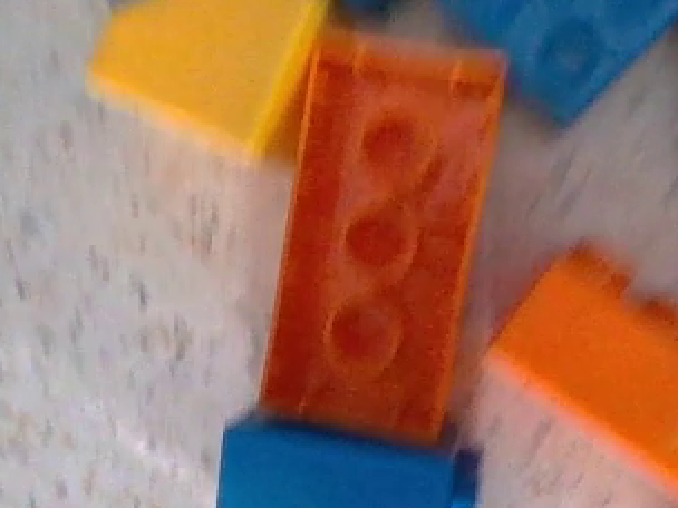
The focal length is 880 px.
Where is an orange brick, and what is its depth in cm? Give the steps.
Pixel: (400, 119)
Opposite edges: (353, 429), (412, 46)
Apparent size = √((412 - 353)² + (429 - 46)²) = 388 px
Physical size ≈ 6.4 cm
Depth = focal length · physical size / apparent size = 880 · 6.4 / 388 = 14.5 cm
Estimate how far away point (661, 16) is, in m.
0.137
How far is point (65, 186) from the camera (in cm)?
17.9
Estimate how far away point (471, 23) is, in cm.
14.2
